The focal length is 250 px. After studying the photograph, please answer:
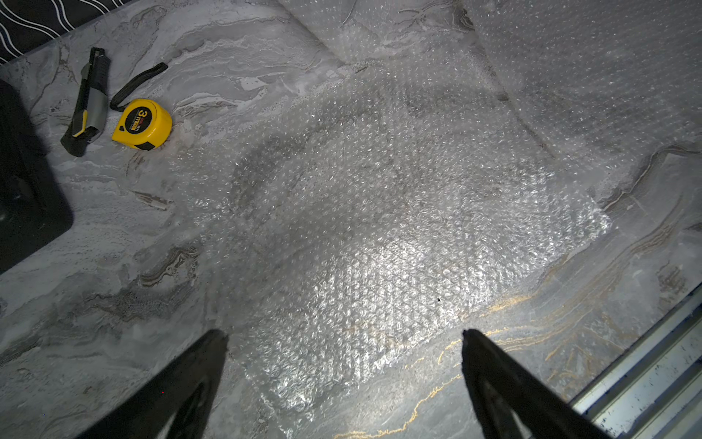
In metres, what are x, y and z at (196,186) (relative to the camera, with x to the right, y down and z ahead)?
(-0.185, -0.027, 0.304)

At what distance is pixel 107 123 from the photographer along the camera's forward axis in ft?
1.079

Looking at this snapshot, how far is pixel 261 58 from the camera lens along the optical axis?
1.128 ft

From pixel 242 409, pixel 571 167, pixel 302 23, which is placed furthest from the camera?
pixel 302 23

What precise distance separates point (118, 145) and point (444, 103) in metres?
0.429

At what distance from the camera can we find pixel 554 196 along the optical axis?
287 mm

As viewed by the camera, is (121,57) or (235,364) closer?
(235,364)

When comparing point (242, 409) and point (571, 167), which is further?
point (571, 167)

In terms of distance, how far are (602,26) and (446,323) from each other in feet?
1.438

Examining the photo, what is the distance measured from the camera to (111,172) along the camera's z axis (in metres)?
0.312

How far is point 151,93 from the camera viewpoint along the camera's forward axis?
0.337 metres

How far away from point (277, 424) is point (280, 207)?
20.9 cm

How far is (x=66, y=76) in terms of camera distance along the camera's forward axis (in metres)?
0.348

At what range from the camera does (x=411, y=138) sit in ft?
1.014

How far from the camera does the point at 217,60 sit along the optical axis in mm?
345

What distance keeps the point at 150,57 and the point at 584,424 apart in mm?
511

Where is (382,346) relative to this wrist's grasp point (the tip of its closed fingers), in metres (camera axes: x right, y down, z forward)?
(0.037, 0.083, 0.161)

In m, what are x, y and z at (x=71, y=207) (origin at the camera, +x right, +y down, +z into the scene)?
(-0.340, -0.002, 0.303)

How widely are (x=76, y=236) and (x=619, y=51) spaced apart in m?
0.733

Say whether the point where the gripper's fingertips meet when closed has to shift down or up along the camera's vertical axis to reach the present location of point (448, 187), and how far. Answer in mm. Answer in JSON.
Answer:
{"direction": "up", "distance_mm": 75}

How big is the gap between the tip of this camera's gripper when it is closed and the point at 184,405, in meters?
0.056

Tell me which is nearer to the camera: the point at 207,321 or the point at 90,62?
the point at 207,321

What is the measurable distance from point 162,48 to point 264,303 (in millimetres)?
369

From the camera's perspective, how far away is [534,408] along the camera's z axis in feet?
0.207

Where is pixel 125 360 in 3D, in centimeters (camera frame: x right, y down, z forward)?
(-23.7, 15.2, 26.3)

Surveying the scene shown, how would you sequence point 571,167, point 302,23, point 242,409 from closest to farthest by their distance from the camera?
point 242,409 → point 571,167 → point 302,23

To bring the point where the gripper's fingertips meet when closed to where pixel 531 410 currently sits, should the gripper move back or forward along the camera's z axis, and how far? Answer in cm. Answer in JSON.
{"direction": "back", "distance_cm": 3.1}
